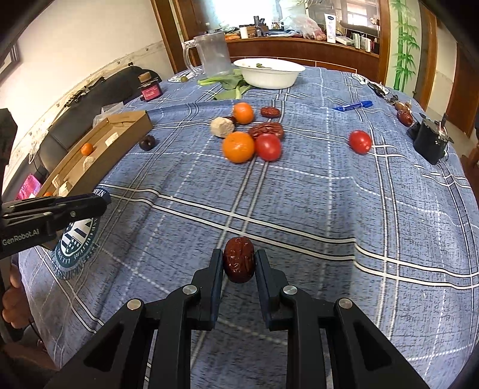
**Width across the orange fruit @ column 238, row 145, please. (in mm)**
around 35 mm

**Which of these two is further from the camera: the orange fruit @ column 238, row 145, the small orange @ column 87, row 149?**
the small orange

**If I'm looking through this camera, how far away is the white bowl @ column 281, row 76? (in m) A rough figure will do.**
around 0.28 m

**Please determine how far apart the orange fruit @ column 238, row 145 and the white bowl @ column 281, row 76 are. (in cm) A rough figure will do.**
around 23 cm

